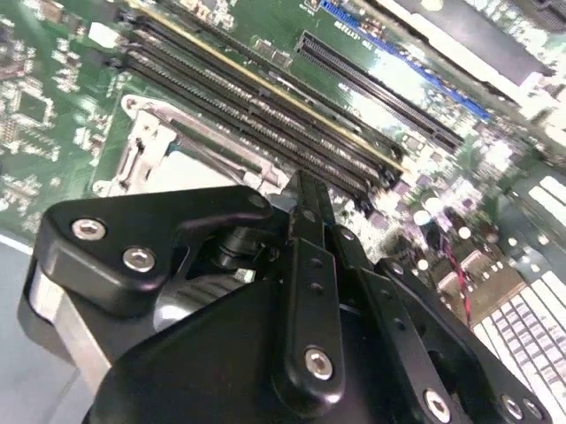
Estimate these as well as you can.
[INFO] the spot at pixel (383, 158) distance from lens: 0.178 m
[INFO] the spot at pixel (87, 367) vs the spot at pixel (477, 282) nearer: The spot at pixel (87, 367)
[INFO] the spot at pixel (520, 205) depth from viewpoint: 0.178 m
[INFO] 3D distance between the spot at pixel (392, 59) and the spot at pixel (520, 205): 0.100 m
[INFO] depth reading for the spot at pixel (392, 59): 0.159 m
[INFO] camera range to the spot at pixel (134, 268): 0.067 m
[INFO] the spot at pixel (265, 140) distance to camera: 0.180 m
